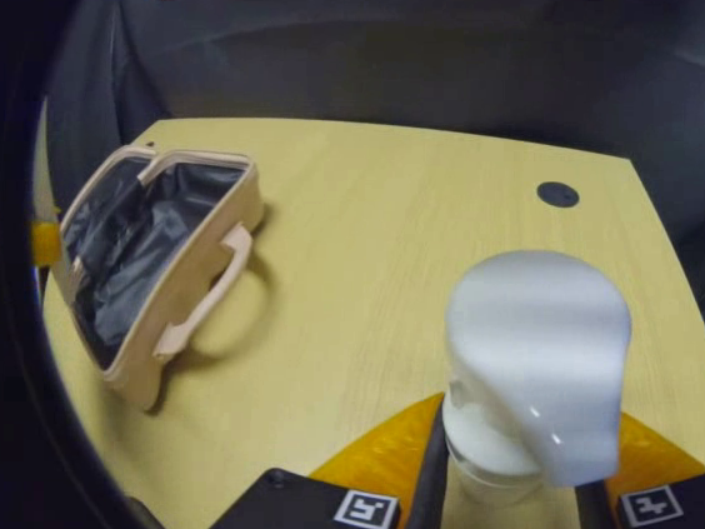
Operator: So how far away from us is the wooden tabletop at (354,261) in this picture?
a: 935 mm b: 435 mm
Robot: b
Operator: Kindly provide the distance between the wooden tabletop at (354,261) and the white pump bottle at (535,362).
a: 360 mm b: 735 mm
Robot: a
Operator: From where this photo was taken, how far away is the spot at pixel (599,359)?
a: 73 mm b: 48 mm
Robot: a
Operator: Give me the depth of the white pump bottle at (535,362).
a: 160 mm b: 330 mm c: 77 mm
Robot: c
